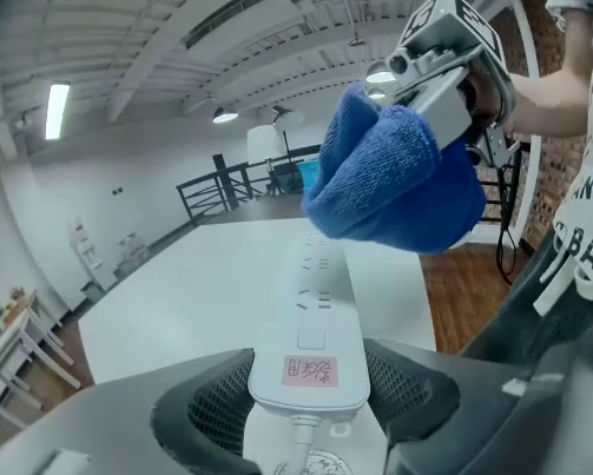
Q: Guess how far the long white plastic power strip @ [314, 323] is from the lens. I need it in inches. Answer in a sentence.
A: The long white plastic power strip @ [314, 323] lies at roughly 4.2 inches from the camera.
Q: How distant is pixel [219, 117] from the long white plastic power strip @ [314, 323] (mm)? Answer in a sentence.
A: In the real scene, the long white plastic power strip @ [314, 323] and pixel [219, 117] are separated by 4007 millimetres, point to point.
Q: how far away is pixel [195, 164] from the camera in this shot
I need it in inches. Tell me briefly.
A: Pixel [195, 164] lies at roughly 152.5 inches from the camera.
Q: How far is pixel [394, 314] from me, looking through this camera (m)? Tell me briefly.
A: Pixel [394, 314] appears at a camera distance of 0.188 metres.
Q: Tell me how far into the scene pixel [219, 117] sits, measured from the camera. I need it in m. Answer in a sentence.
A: In this image, the depth of pixel [219, 117] is roughly 2.959 metres.
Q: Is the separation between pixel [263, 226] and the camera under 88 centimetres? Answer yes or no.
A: Yes.
